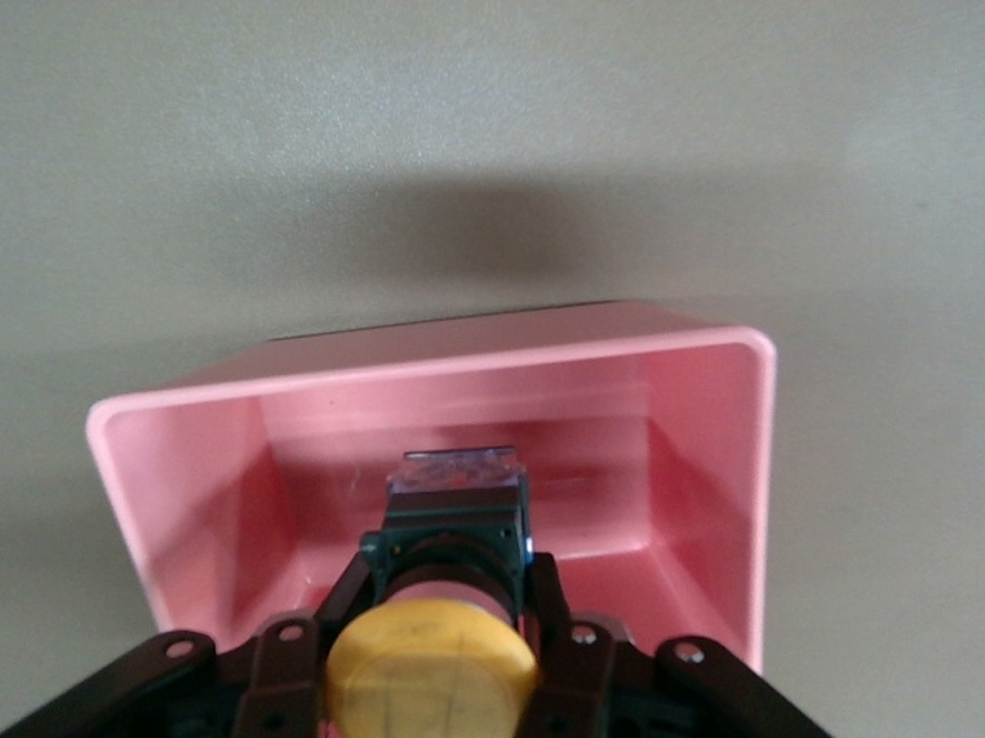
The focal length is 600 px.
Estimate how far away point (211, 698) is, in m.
0.104
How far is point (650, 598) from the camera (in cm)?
19.9
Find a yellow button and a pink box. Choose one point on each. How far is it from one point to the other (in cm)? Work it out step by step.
Yellow button: at (419, 668), depth ≈ 9.7 cm
Pink box: at (243, 469), depth ≈ 18.0 cm
Difference across the image ≈ 6.7 cm
Depth difference = 18.0 - 9.7 = 8.3 cm
Total distance = sqrt(difference across the image^2 + depth difference^2) = sqrt(6.7^2 + 8.3^2) = 10.7 cm
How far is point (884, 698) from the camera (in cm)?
24.8
